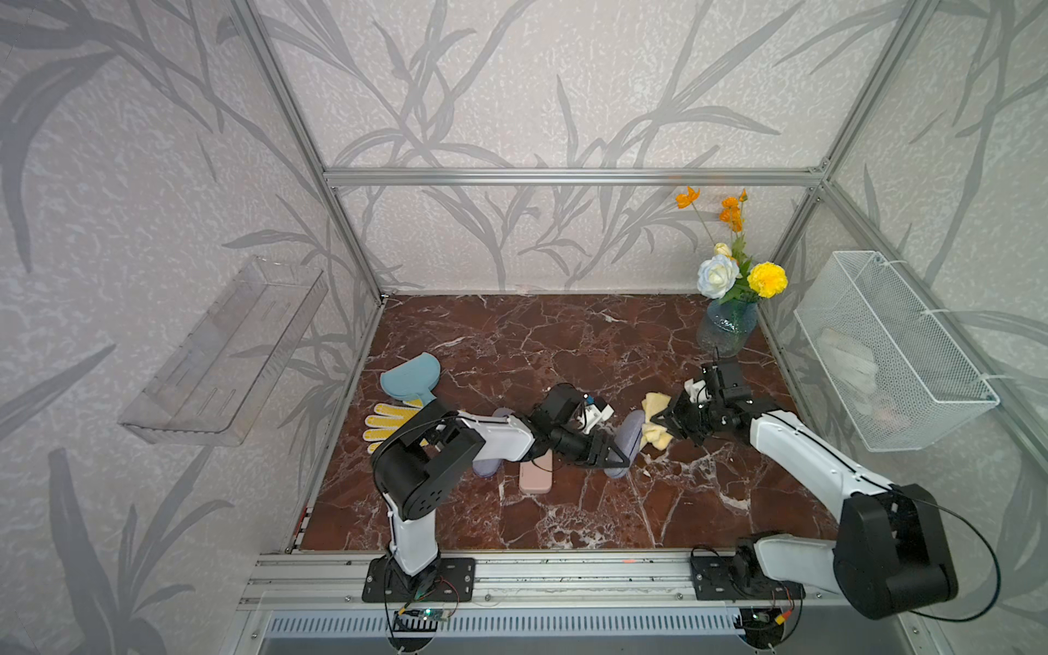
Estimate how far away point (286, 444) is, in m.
0.865
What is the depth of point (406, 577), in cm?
62.7
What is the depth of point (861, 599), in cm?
43.2
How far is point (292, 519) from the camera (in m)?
0.869
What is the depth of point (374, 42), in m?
0.771
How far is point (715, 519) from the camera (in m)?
0.825
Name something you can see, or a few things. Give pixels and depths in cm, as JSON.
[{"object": "white items in basket", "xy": [855, 365], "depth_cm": 78.2}, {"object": "glass flower vase", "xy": [722, 328], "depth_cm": 100.4}, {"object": "artificial flower bouquet", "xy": [730, 273], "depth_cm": 79.9}, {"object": "white wire mesh basket", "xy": [910, 388], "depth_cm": 61.7}]
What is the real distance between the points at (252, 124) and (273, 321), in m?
0.379
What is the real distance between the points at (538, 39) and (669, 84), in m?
0.282
